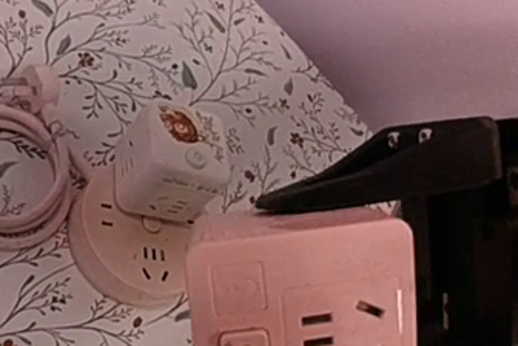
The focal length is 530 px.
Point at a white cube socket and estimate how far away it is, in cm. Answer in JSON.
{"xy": [173, 159], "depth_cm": 30.7}
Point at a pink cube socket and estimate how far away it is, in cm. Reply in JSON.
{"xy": [302, 298], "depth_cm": 12.8}
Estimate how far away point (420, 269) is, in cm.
19.6
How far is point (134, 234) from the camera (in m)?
0.34
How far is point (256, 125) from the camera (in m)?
0.52
